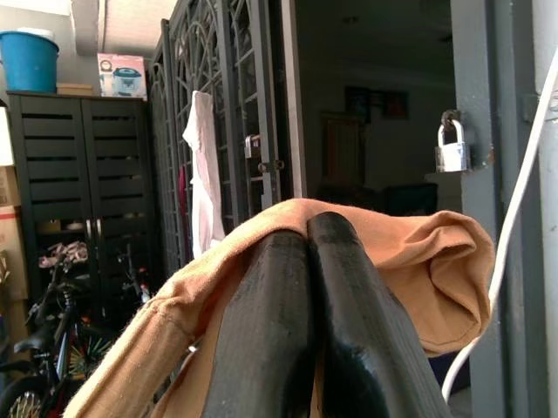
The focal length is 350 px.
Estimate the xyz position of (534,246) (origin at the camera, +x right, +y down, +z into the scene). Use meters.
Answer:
(0.369, 0.060, 0.508)

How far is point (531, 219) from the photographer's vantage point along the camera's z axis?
50.5 cm

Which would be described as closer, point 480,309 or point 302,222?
point 302,222

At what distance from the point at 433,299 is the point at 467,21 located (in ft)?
1.821

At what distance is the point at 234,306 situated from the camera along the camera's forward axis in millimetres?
66

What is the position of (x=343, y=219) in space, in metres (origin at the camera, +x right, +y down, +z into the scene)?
(0.017, 0.004, 0.090)

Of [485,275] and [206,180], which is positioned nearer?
[485,275]

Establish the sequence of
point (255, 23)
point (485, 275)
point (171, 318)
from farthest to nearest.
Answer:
point (255, 23), point (485, 275), point (171, 318)

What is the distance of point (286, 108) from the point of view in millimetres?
1173

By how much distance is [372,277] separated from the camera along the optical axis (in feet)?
0.218

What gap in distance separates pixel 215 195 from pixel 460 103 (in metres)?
1.004

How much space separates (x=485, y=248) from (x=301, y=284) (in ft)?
0.259

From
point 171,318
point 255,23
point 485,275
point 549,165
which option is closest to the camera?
point 171,318

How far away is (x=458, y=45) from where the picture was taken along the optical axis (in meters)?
0.539

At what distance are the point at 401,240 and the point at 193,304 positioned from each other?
68 millimetres

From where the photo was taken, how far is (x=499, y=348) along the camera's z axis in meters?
0.522

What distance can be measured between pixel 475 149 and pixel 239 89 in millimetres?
975

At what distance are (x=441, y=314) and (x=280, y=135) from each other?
1.116m

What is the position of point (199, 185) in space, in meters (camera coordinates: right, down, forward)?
(-0.306, -0.074, 1.370)

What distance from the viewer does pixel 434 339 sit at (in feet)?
0.378

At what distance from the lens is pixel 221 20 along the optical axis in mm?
1292

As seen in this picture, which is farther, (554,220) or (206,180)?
(206,180)

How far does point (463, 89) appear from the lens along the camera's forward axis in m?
0.535
